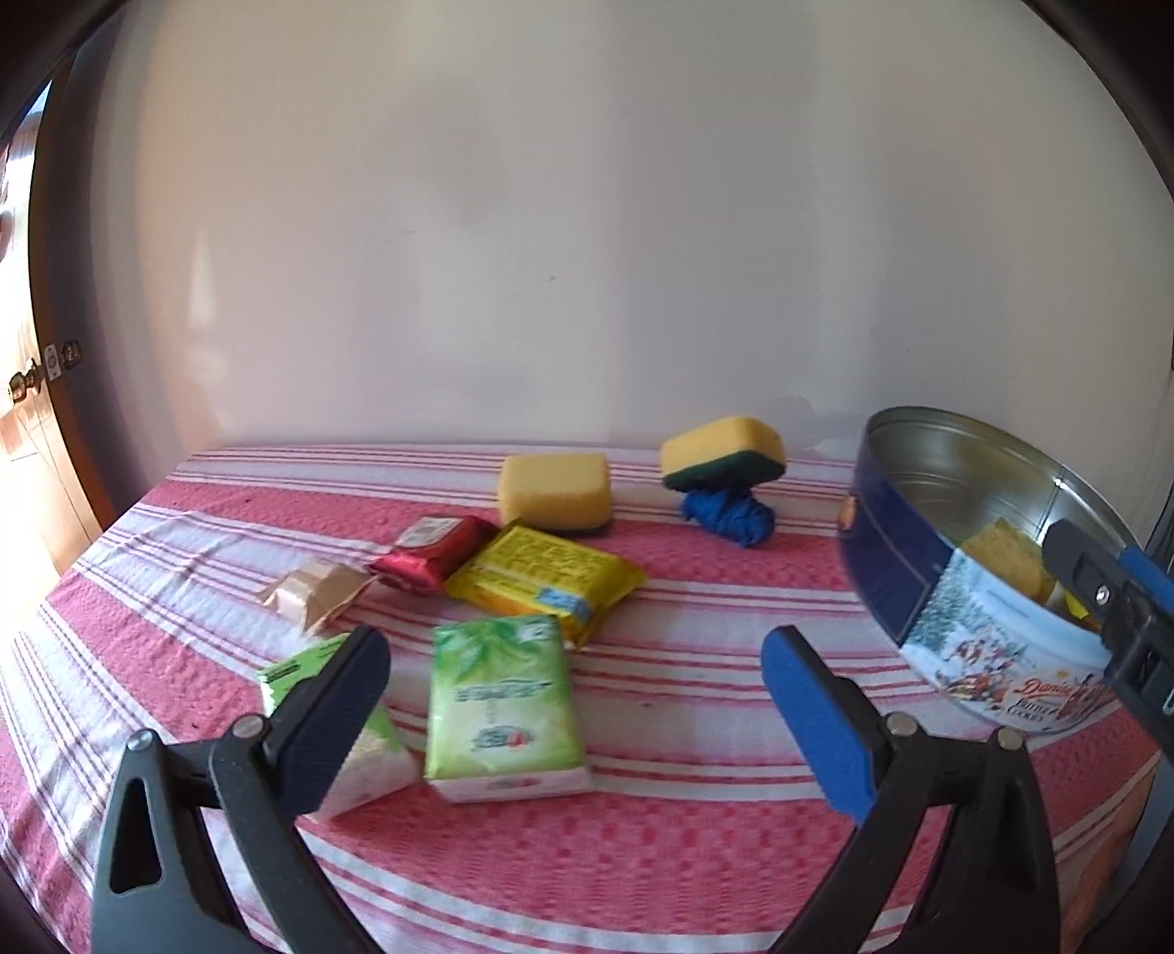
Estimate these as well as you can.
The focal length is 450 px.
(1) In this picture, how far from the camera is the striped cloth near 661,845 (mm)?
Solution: 117 mm
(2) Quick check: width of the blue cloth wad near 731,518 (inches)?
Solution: 1 in
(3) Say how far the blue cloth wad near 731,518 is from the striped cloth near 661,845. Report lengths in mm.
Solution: 172 mm
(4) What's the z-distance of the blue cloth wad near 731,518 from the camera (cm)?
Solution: 24 cm
